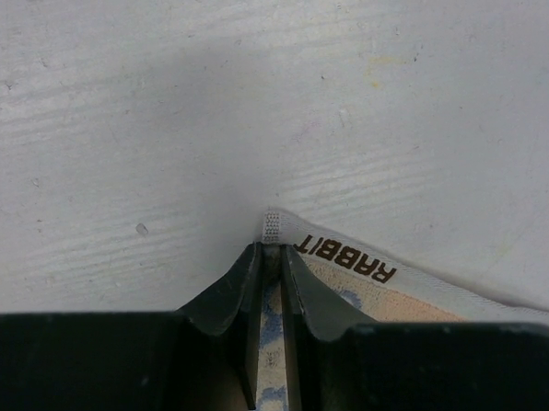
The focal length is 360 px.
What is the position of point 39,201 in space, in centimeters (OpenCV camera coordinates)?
(-8.9, -0.1, 13.5)

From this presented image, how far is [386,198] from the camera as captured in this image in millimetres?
152

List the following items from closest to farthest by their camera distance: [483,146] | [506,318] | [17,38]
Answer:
1. [17,38]
2. [483,146]
3. [506,318]

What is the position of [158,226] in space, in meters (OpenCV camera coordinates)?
(-0.046, 0.008, 0.144)

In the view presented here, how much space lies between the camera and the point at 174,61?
126 millimetres

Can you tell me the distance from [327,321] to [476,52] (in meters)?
0.123

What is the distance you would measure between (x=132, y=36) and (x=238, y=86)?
0.128 ft

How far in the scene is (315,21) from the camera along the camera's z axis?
12.7 cm

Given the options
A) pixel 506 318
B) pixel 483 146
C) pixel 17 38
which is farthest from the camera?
pixel 506 318

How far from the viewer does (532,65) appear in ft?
0.464

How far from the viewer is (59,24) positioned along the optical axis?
0.119 metres

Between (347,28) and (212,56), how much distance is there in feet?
0.162

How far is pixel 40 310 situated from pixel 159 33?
4.75 inches

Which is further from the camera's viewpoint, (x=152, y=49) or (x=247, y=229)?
(x=247, y=229)

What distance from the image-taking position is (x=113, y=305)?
0.499ft

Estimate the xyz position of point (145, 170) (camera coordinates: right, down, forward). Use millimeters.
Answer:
(-49, -13, 136)

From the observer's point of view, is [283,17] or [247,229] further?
[247,229]

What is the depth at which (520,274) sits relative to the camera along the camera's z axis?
173 mm

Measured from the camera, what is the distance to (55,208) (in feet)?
0.449

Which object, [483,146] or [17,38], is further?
[483,146]

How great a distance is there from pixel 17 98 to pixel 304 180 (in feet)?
0.349

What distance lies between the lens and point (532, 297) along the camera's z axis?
0.178 meters

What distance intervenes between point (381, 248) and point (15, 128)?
0.150 m
